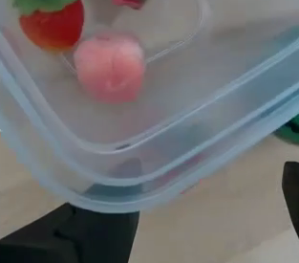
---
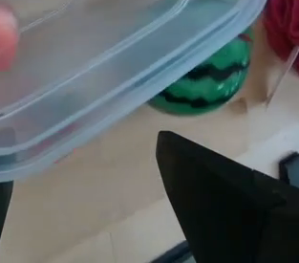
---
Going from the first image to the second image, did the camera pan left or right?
right
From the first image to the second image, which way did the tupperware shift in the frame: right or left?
left
